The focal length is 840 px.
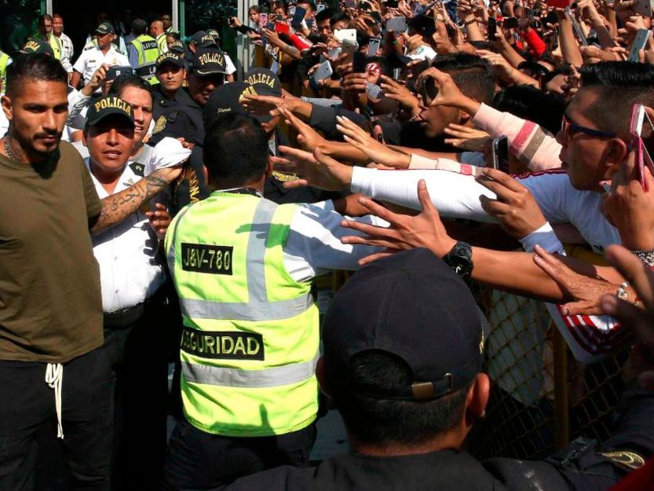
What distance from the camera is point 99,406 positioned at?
3774 mm

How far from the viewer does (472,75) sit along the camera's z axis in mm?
4497

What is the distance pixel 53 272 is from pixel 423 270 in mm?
2283

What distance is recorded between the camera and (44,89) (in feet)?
11.5

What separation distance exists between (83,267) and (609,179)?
2198mm

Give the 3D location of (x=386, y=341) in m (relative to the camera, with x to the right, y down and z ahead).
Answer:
(0.11, 0.17, 1.50)

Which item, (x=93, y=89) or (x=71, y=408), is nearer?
(x=71, y=408)

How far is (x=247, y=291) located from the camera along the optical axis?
306 centimetres

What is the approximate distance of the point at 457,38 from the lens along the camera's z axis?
701 cm

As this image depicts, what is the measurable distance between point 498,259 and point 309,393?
4.11ft

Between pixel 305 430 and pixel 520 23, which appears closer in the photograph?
pixel 305 430

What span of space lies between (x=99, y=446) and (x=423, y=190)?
2257 millimetres

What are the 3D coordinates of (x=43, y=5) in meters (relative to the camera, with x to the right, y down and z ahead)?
(-5.63, -4.76, 16.84)

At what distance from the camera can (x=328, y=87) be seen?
904cm

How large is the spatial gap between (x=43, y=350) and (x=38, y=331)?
3.7 inches

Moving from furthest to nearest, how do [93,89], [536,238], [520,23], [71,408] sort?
[520,23]
[93,89]
[71,408]
[536,238]

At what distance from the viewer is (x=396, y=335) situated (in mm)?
1503

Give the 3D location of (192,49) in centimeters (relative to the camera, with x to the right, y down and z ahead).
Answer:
(-133, -194, 836)

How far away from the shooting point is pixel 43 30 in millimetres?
15630

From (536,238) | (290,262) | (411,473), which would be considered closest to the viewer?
(411,473)

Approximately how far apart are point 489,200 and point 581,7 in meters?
4.76

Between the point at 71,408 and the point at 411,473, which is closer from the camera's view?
the point at 411,473

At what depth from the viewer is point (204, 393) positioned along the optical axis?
3.18m
